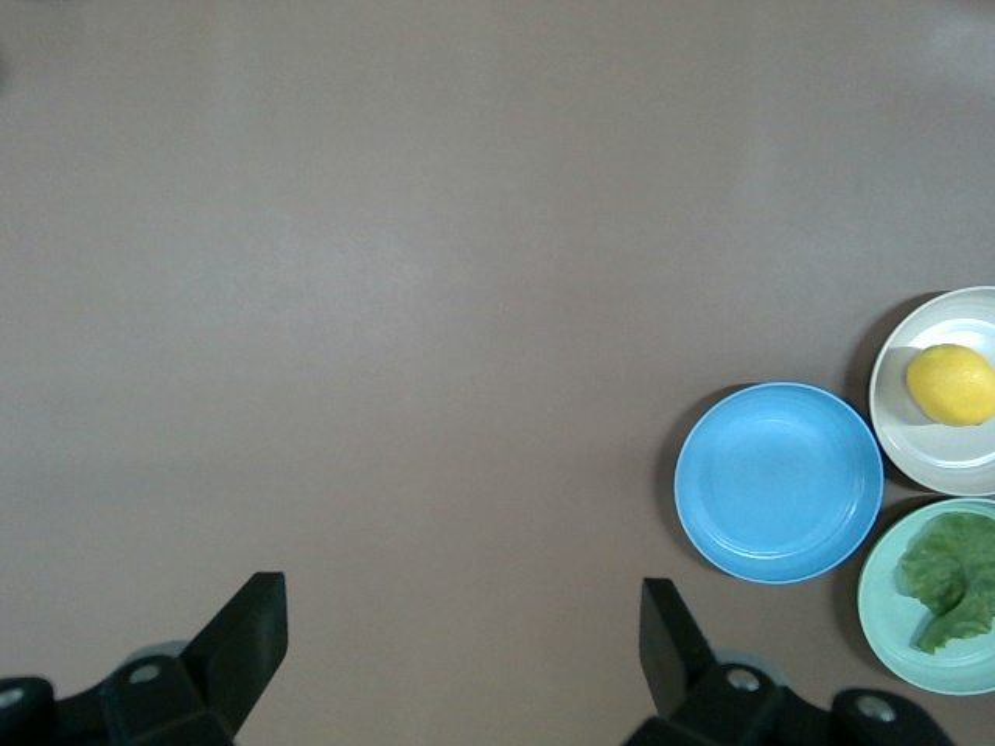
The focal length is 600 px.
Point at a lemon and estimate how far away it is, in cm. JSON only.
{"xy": [949, 376], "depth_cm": 52.1}
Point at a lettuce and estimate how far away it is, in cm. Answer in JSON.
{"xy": [949, 566], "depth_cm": 58.9}
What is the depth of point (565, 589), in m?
0.61
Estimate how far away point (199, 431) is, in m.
0.62
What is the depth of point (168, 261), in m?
0.60
